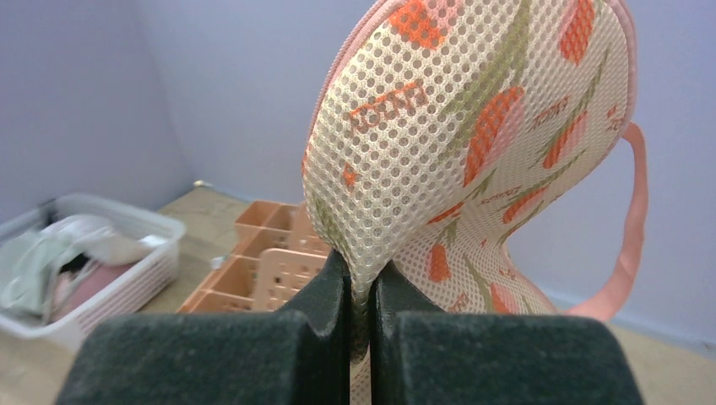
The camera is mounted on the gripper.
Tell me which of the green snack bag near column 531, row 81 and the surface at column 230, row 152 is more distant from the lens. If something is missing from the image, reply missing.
missing
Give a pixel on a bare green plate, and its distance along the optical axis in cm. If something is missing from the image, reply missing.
missing
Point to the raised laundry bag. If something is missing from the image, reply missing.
column 473, row 126
